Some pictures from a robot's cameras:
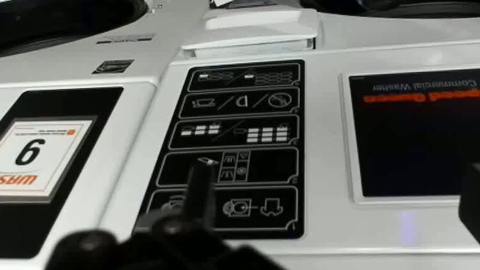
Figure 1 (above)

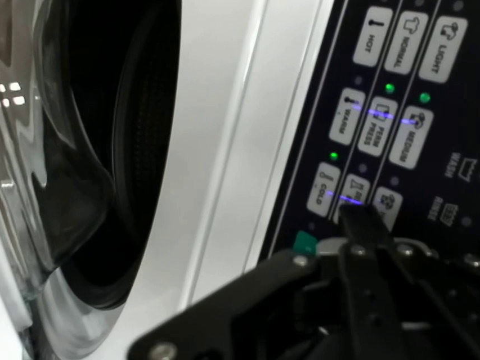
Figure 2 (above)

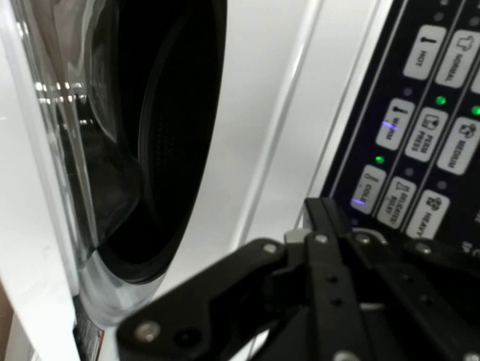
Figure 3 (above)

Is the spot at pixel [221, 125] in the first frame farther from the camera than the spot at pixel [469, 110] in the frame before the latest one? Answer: Yes
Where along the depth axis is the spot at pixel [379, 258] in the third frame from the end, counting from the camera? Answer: 9.4 in
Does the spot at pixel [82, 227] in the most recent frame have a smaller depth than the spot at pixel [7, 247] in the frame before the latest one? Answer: No
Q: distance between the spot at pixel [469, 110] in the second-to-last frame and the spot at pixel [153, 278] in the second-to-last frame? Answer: 9.3 in
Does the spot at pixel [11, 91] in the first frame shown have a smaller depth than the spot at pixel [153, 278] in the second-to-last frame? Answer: No
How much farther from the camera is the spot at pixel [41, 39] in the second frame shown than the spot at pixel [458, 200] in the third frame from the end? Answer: 5.4 in
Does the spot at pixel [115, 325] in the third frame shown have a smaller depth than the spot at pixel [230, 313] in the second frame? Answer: No
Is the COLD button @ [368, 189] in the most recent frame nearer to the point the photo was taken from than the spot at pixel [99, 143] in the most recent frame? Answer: Yes
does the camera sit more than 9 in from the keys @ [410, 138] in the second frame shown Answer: No
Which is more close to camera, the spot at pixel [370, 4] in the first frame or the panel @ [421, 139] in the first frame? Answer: The panel @ [421, 139] in the first frame
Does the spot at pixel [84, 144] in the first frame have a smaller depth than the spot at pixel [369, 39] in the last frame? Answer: No
